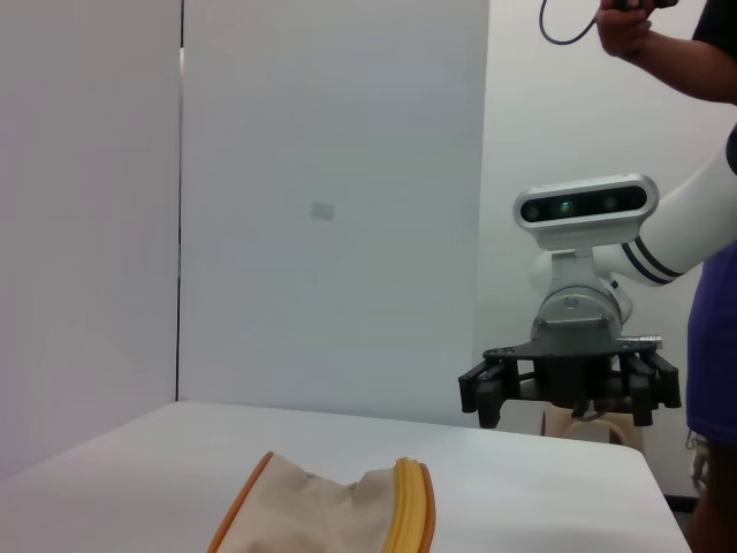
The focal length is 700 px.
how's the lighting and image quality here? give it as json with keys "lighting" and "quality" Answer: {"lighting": "bright indoor light", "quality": "a bit soft and grainy, but clear enough to make things out"}
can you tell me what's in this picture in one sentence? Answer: a white robot arm with a camera and a black gripper hangs over a white table, with pale panels behind it, a beige item with orange and yellow edges in front, and a partly visible person on the right.
How far is point column 188, row 76 located from the person near column 707, row 346? Reply in plain English. Answer: About 88.8 cm.
Tell me the distance from the viewpoint to point column 188, row 76. Reply in plain English. Answer: I'd say 91.4 cm.
Guess how far the person near column 707, row 346 is from the lens. Reply in plain English. Answer: It's roughly 113.2 cm from the lens.
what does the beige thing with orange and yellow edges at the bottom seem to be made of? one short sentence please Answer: its beige part looks like soft fabric.
